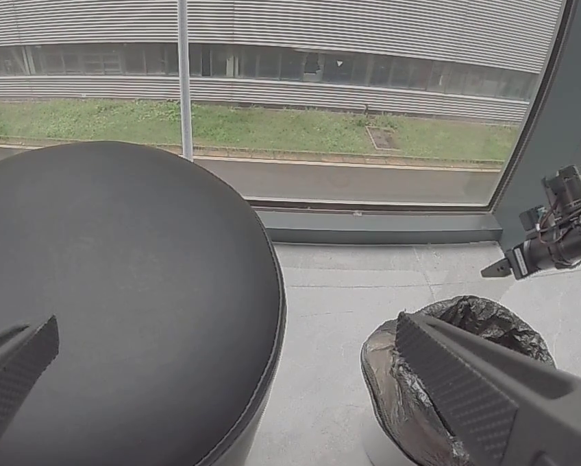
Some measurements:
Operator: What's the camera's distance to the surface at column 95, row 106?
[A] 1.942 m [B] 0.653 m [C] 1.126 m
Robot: [B] 0.653 m
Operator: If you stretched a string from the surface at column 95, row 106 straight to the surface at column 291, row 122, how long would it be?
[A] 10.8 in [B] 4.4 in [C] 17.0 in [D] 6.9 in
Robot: [C] 17.0 in
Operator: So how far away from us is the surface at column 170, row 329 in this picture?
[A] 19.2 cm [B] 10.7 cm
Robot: [A] 19.2 cm
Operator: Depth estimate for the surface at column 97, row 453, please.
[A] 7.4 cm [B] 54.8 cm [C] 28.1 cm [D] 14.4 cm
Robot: [D] 14.4 cm
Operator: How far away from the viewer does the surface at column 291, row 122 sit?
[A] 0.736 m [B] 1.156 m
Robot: [A] 0.736 m
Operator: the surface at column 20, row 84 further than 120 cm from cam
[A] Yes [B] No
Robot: [B] No
